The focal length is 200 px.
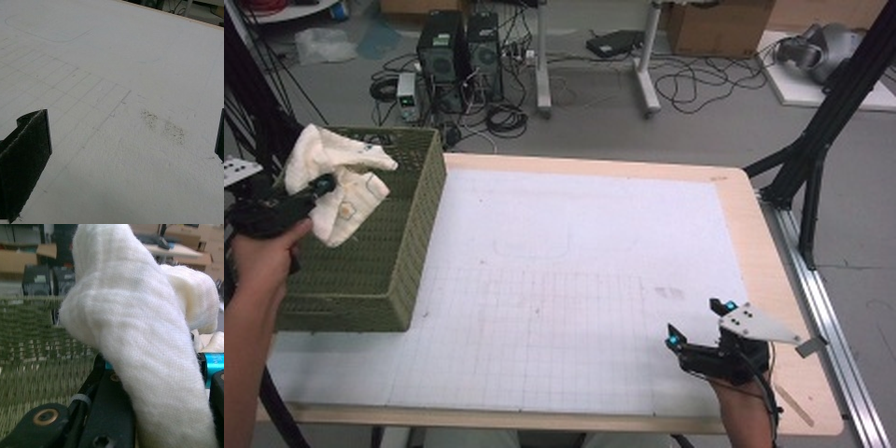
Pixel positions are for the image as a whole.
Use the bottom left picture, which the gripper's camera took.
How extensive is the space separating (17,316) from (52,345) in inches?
2.65

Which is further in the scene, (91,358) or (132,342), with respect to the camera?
(91,358)

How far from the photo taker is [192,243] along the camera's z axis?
94.30 inches

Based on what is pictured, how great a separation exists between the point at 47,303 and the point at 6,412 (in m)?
0.15

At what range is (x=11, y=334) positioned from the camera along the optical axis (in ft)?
1.03

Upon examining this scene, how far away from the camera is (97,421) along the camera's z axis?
2.25 inches

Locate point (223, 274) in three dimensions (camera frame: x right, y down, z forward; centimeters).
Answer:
(163.2, -90.0, 275.2)

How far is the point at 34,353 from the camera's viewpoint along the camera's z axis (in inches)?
13.33

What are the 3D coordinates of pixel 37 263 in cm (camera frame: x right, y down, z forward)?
(-76.3, -74.8, 220.6)

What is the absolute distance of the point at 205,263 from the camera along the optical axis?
218.5 cm

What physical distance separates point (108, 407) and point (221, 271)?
324.1 centimetres

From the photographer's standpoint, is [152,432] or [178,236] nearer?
[152,432]

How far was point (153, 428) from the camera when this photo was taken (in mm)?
60

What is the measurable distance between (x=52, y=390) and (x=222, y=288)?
2.55 metres

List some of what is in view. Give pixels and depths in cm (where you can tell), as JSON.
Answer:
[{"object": "basket", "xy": [4, 350], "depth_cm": 32.4}, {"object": "cloth", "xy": [140, 340]}]

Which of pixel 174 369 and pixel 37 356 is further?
pixel 37 356

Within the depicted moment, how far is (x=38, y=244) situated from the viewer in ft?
8.47

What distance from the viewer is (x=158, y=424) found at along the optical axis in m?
0.06
